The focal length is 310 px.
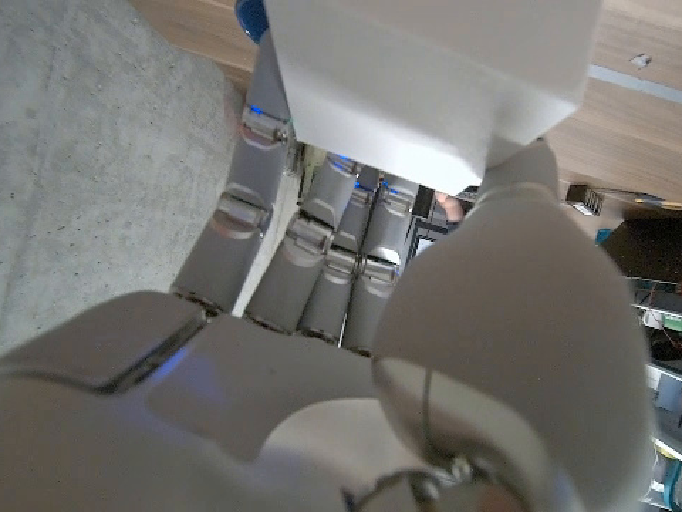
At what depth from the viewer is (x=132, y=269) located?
26.75 inches

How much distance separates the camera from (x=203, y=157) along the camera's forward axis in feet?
2.729

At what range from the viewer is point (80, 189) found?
526mm

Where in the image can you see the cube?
(428,64)

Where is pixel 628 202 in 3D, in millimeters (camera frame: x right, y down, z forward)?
(750, -129, 748)

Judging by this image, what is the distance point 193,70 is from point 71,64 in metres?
0.283

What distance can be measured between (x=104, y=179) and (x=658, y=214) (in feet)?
4.145

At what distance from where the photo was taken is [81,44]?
47.6 cm

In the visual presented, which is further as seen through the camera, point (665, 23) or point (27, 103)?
point (27, 103)

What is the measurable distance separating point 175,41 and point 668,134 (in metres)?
0.776

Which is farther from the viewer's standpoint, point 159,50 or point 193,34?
point 159,50

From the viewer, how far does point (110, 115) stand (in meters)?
0.545

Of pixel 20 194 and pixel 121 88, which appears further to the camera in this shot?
pixel 121 88

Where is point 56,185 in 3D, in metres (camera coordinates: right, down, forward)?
(-0.395, -0.090, 0.489)

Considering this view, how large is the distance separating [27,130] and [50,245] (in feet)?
0.487

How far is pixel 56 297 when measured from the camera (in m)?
0.530

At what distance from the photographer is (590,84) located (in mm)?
337

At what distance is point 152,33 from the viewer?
1.930 ft
